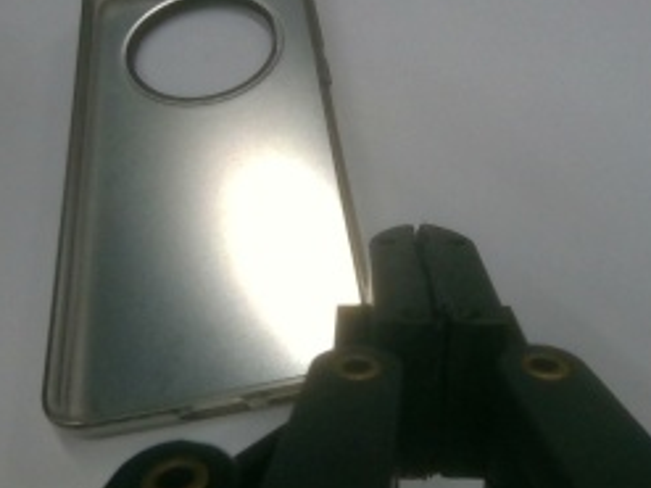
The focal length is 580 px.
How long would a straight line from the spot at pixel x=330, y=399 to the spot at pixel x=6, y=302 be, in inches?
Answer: Around 5.1 inches.
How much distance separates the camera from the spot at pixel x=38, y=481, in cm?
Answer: Around 13.4 centimetres.
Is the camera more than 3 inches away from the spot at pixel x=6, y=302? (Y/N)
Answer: Y.
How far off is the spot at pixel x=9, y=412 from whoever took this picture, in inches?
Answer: Around 5.6 inches.
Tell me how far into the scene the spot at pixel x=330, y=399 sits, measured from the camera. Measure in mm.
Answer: Around 62 millimetres.
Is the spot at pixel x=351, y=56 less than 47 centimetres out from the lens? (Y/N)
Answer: Y.
